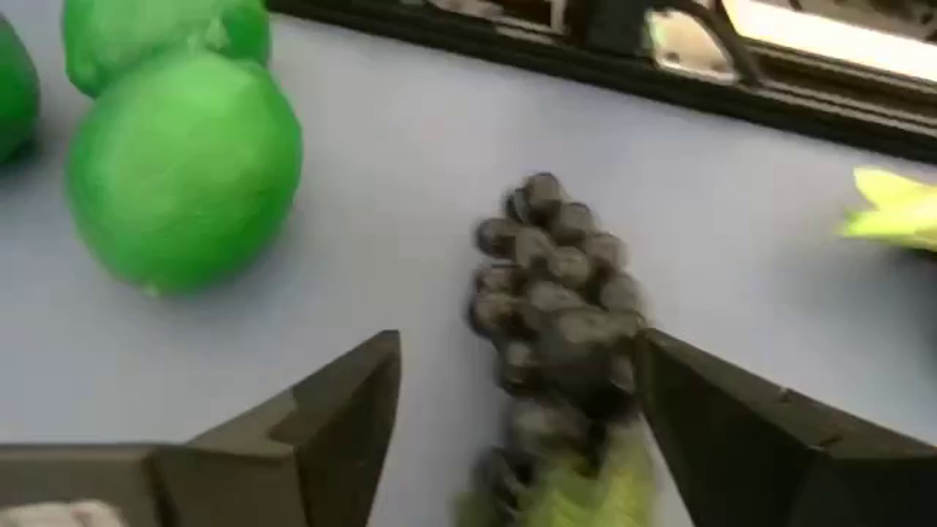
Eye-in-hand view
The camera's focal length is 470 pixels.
Question: Is the green lime near (186,160)'s width bigger than 10 cm? Format: JSON
Answer: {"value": false}

